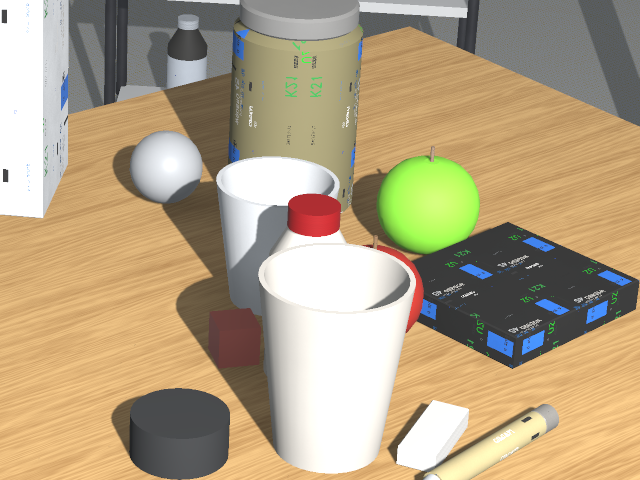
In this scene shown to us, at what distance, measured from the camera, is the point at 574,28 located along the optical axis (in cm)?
362.9

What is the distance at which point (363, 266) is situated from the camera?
3.933 ft

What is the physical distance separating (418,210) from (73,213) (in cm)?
23.6

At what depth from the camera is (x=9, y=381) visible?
1.252m

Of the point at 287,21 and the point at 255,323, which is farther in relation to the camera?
the point at 287,21

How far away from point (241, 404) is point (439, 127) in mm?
442

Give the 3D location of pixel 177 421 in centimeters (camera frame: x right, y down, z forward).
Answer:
(-7.6, 9.7, 117.3)

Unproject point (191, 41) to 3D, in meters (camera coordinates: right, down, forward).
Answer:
(-0.184, -0.284, 3.136)

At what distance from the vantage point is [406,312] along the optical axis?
1.154 metres

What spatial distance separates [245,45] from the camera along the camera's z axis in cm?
141.4

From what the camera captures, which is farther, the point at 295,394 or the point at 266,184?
the point at 266,184

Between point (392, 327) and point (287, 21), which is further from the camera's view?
point (287, 21)

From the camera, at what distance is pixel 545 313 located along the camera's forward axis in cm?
131.7

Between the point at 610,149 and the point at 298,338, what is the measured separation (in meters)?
0.530

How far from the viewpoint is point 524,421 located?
3.982ft

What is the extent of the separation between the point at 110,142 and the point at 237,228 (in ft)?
0.914

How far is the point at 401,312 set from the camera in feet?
3.761
